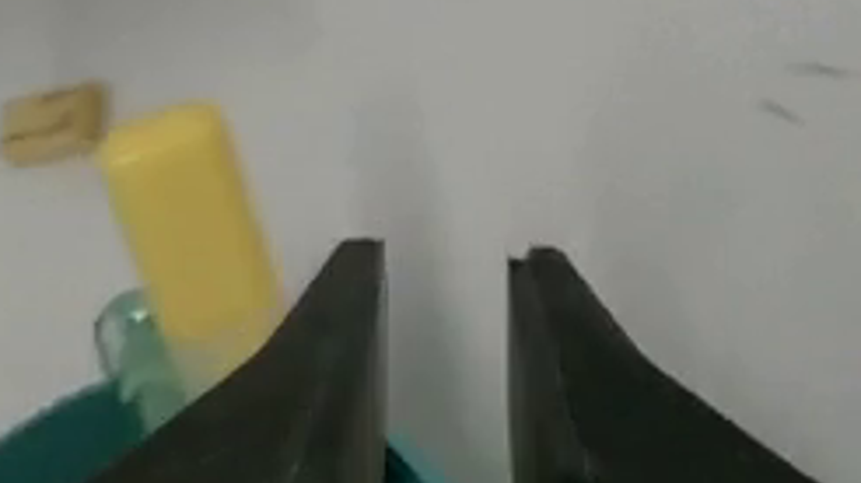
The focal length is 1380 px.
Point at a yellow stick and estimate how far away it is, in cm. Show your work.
Position in the image: (190, 225)
Opposite edges: (136, 266), (258, 221)
Apparent span = √((258 − 136)² + (266 − 221)²) = 130 px
Physical span ≈ 2.2 cm
Distance from the camera = focal length × physical span / apparent span = 1380 × 2.2 / 130 = 23.4 cm
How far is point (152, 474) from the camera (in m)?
0.085
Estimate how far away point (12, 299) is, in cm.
43.8
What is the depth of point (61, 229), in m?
0.445
